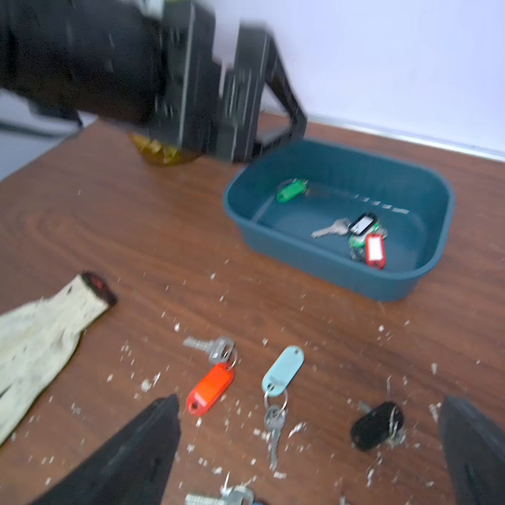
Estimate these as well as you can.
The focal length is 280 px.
Question: how long is the black-tagged key at <371, 430> actually, not in the image
Give it in centimetres. Roughly is fine.
Answer: 5 cm

Question: Could you work out the distance between the black-tagged key at <371, 430> and the red-tagged key at <216, 381> (centimetres)? Roughly is fine.
Answer: 15 cm

